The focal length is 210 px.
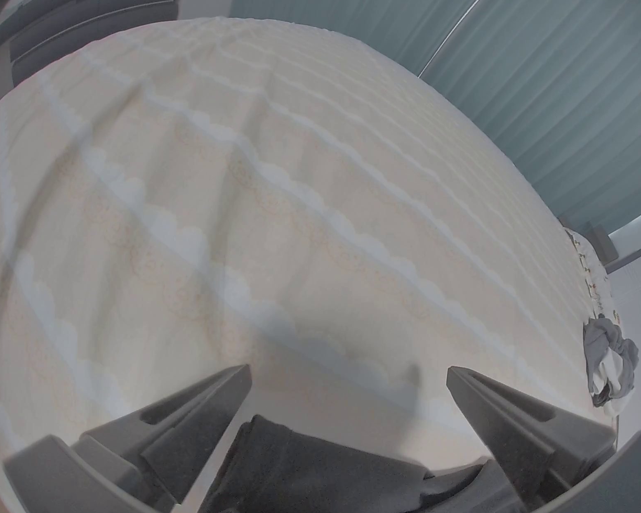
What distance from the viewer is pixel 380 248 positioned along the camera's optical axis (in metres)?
0.146

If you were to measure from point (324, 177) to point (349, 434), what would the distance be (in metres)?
0.164

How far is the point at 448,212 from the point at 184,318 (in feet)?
0.808

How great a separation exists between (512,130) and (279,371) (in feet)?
5.214

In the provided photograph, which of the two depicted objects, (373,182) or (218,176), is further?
(373,182)

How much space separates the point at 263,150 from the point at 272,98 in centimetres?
9.3

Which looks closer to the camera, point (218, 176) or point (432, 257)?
point (218, 176)

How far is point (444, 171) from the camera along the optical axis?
0.257 meters

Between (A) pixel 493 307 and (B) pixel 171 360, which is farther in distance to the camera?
(A) pixel 493 307

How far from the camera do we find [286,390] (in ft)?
0.282

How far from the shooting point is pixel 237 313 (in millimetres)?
96

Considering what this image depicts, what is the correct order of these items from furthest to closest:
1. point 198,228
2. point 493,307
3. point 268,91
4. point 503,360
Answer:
point 268,91, point 493,307, point 503,360, point 198,228

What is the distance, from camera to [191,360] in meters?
0.080

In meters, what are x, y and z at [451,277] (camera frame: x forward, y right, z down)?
(0.160, 0.110, 0.017)

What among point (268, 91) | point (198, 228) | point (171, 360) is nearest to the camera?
point (171, 360)

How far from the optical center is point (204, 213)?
0.366 feet

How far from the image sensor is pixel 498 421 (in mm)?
44

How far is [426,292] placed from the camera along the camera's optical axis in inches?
5.57

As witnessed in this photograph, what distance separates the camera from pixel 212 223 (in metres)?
0.110

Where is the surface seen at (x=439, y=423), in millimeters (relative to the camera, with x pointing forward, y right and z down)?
(96, 70, 102)

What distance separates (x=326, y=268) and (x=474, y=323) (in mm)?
134

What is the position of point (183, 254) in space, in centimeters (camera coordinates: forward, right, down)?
(9.8, -6.8, -0.1)

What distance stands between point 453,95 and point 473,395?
1.507 m
